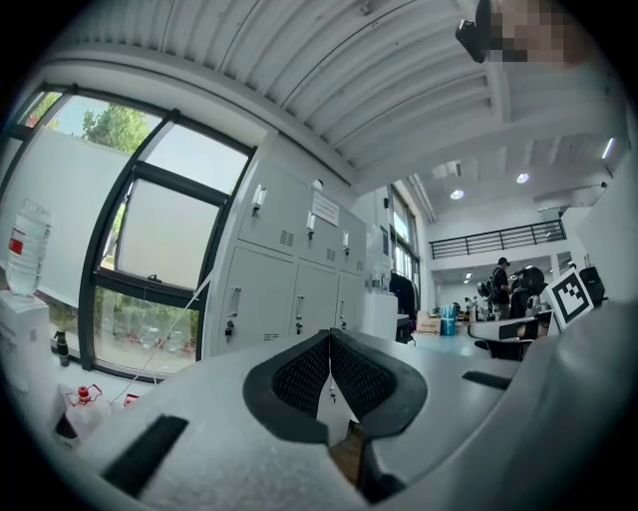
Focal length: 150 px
the spot at pixel (372, 390) distance from lens - 0.06 meters
the locker at (290, 268) camera distance - 0.68 meters
the spot at pixel (429, 203) z-depth - 4.89 meters
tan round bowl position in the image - not in the image
